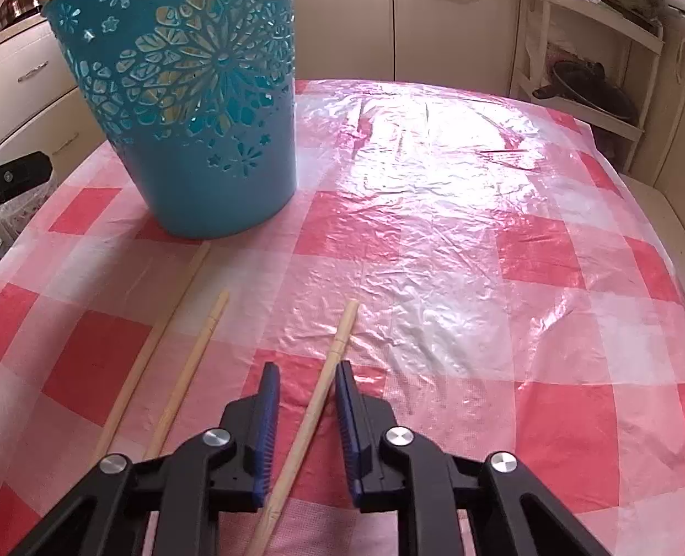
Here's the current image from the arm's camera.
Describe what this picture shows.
A black two-fingered gripper is positioned around one of three thin wooden sticks on a red and white checked tablecloth, with a blue flower-patterned container nearby and cabinets in the background.
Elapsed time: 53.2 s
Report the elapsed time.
The elapsed time is 53.2 seconds.
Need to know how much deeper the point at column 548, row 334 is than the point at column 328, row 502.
40 mm
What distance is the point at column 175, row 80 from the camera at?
109 mm
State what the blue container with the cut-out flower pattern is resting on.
The blue container is on a table covered with a red and white checked cloth.
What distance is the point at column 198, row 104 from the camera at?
123 mm
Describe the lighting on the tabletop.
Bright, with strong glare on the shiny cover.
